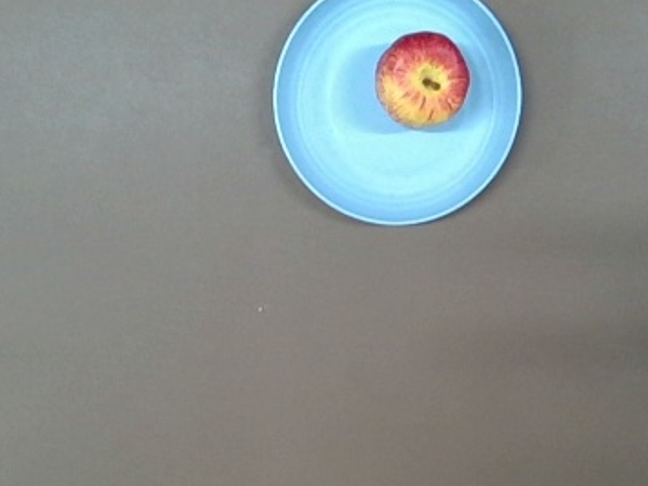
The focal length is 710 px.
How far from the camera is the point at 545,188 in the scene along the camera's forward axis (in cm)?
59.6

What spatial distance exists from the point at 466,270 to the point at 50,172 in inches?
14.66

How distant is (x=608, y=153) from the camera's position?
0.587 meters

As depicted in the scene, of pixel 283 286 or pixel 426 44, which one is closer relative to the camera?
pixel 426 44

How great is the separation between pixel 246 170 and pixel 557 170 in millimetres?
266

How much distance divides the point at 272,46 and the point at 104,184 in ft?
0.616

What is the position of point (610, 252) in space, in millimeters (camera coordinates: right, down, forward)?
(250, 8, 599)

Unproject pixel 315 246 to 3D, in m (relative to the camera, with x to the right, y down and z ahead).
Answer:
(-0.006, 0.004, 0.622)

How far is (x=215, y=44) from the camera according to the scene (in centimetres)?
60.6

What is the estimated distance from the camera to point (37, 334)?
0.658 meters

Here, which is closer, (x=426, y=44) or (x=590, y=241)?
(x=426, y=44)

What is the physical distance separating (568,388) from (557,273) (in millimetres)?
107

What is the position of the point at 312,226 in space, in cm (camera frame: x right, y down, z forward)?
(-0.9, -1.3, 62.0)

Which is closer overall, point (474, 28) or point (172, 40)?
point (474, 28)

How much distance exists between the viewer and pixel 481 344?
621mm

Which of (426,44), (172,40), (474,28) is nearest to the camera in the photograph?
(426,44)

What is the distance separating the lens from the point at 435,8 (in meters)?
0.571

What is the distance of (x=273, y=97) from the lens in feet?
1.919

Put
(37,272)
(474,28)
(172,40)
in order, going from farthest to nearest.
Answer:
1. (37,272)
2. (172,40)
3. (474,28)

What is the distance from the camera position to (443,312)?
0.619 meters

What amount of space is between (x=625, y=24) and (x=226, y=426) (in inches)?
19.38

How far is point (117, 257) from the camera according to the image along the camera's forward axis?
2.101 feet

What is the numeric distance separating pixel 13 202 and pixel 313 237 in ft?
0.871
